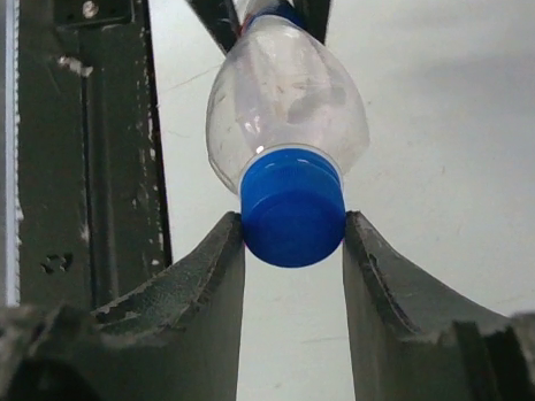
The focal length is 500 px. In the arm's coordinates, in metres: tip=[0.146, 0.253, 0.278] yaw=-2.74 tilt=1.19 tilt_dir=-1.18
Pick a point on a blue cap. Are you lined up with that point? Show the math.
Blue cap: pixel (293, 208)
Spot straight below the gripper: (293, 219)
Offset right in the picture: about 0.001 m
Offset up in the picture: about -0.001 m
Picture right, in the arm's axes = (cos(yaw), sin(yaw)) = (cos(-2.74), sin(-2.74)) = (-0.920, -0.391)
Picture up, in the arm's axes = (-sin(yaw), cos(yaw)) = (0.391, -0.920)
Move = offset right * picture right + offset up * picture up = 0.001 * (-0.920, -0.391) + (-0.001) * (0.391, -0.920) = (-0.001, 0.001) m
New position = tip + move = (0.146, 0.253) + (-0.001, 0.001) = (0.145, 0.254) m
Length of the move = sqrt((-0.001)^2 + 0.001^2) = 0.001 m
Lined up (within 0.02 m)? 0.001 < 0.02, so yes
